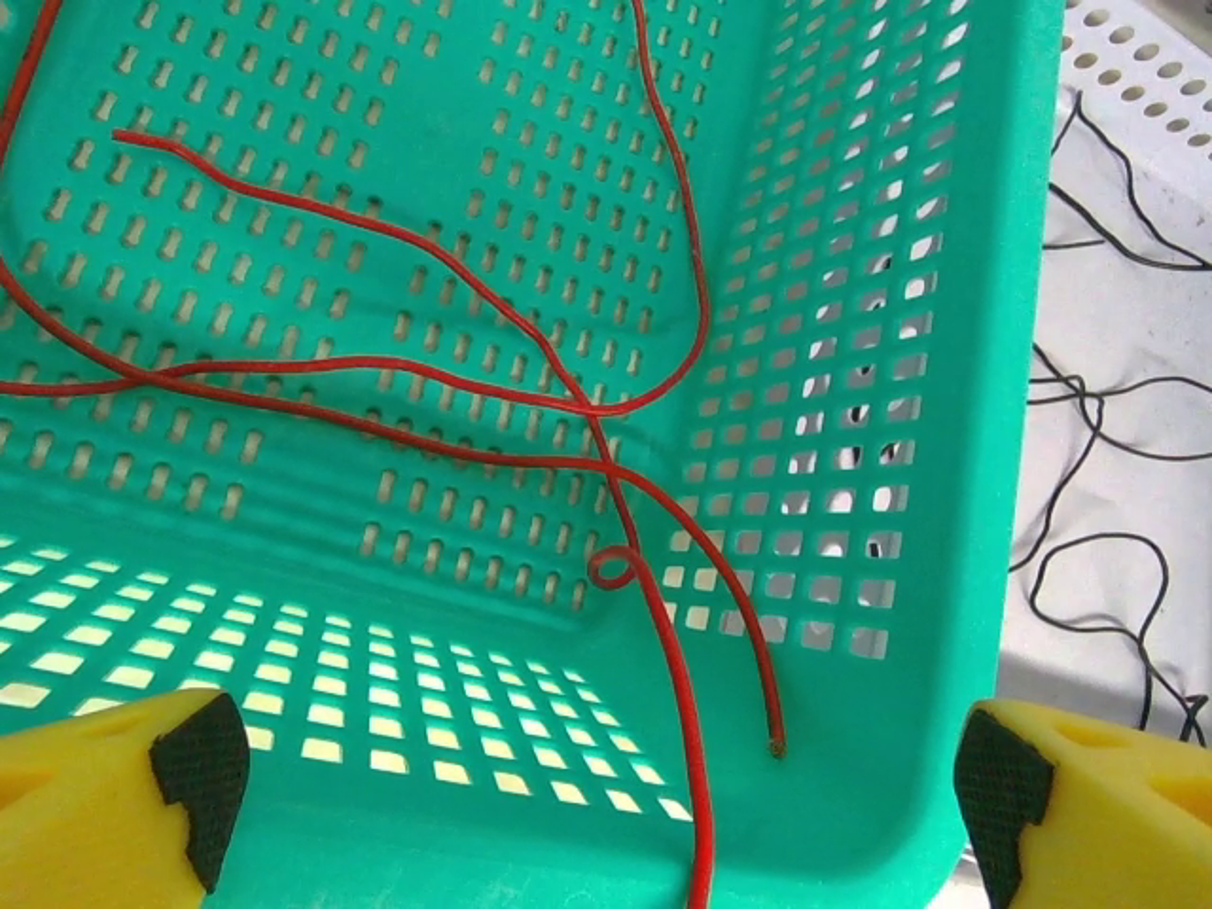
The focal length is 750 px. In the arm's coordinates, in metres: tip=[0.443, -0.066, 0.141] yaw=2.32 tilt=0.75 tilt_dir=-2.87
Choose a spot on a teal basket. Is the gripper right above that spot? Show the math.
Teal basket: at (461, 714)
Going straight down, the gripper lands at: (461, 678)
Gap right in the picture: about -0.003 m
Gap up in the picture: about -0.006 m
Picture right, in the arm's axes = (cos(yaw), sin(yaw)) = (cos(2.32), sin(2.32)) = (-0.681, 0.732)
Picture up, in the arm's axes = (-sin(yaw), cos(yaw)) = (-0.732, -0.681)
Move = gap right * picture right + gap up * picture up = -0.003 * (-0.681, 0.732) + (-0.006) * (-0.732, -0.681) = (0.006, 0.002) m
Goal = tip + move = (0.443, -0.066) + (0.006, 0.002) = (0.449, -0.064) m
Distance to move = sqrt(0.006^2 + 0.002^2) = 0.006 m
Lined up (within 0.02 m)? 0.006 < 0.02, so yes
